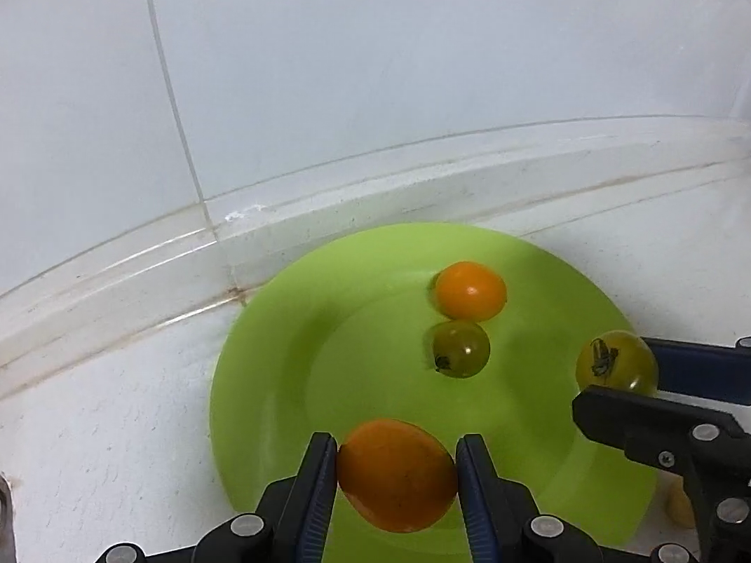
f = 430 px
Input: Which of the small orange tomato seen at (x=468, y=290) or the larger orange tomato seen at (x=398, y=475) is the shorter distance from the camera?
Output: the larger orange tomato
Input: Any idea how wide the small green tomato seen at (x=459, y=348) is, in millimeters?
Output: 30 mm
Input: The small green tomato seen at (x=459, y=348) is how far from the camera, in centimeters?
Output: 19.8 cm
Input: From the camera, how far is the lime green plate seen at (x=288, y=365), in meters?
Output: 0.206 m
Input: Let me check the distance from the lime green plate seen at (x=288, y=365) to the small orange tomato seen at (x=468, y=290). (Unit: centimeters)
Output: 9.7 cm
